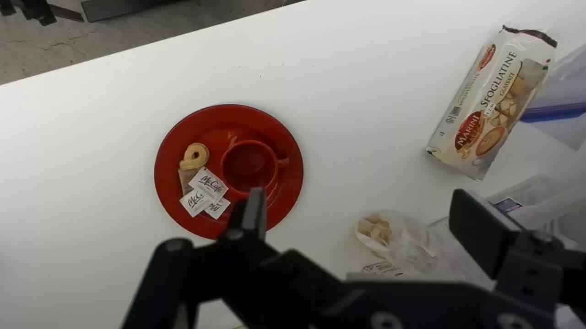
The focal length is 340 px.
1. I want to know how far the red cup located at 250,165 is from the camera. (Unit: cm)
approx. 59.2 centimeters
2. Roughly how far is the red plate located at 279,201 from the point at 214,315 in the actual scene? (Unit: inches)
approx. 11.1 inches
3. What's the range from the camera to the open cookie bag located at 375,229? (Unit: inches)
approx. 26.3 inches
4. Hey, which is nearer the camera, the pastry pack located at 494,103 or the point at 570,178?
the pastry pack located at 494,103
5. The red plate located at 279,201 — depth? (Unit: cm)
approx. 62.6 centimeters
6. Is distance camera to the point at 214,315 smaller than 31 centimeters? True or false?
false
